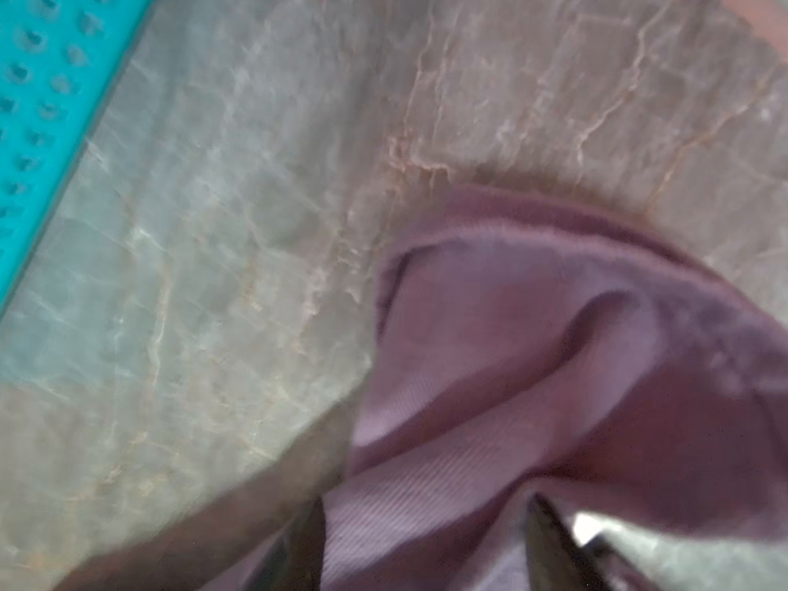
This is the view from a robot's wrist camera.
Input: The teal perforated basket located at x=4, y=53: still ahead of the fingertips after they advance 11 cm in the direction they face?
Output: no
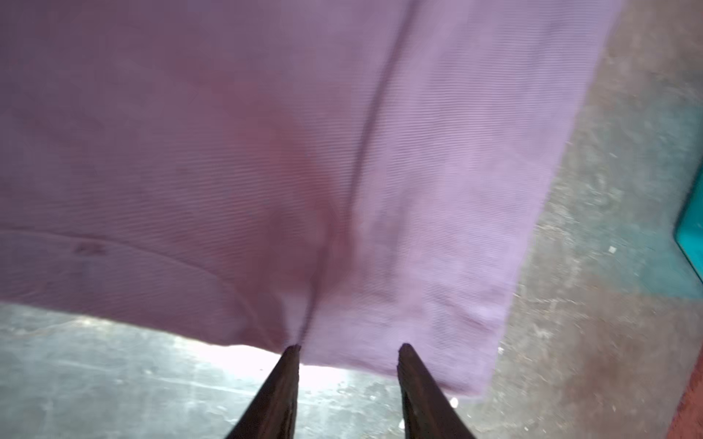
Input: The cloth located at x=276, y=172: still ahead of the fingertips after they advance 4 cm in the direction they face?
Output: yes
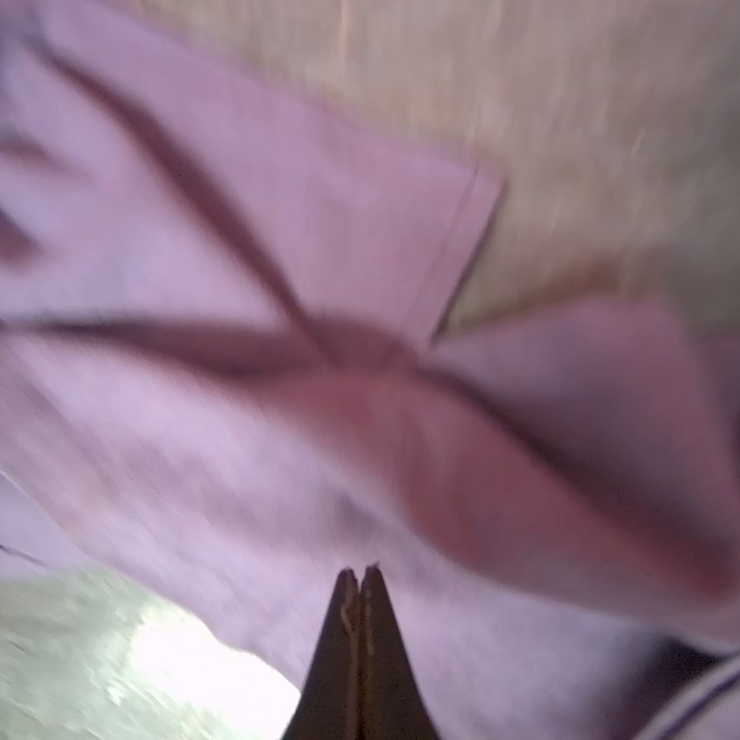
Input: The cloth located at x=135, y=271: still ahead of the fingertips after they advance 20 cm in the direction they face?
Output: no
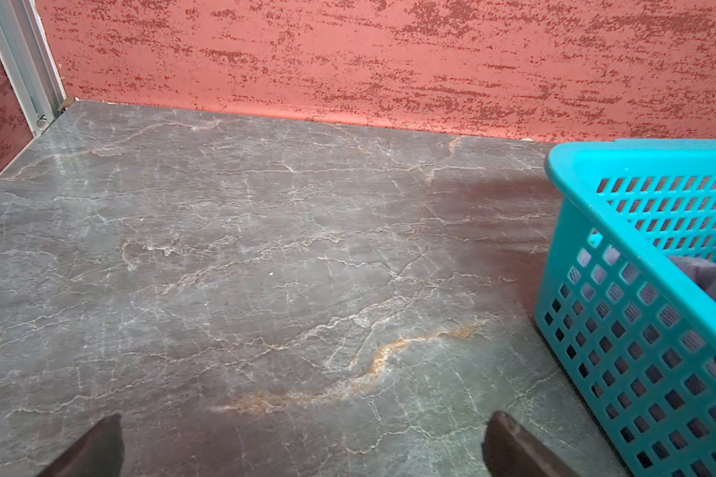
Input: The teal perforated basket located at x=709, y=416: still ahead of the fingertips after they advance 4.7 cm in the direction they face?
Output: no
